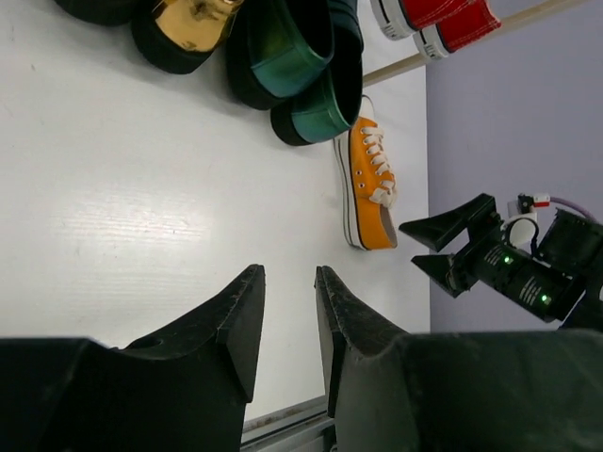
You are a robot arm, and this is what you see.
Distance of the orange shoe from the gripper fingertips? About 42.9 centimetres
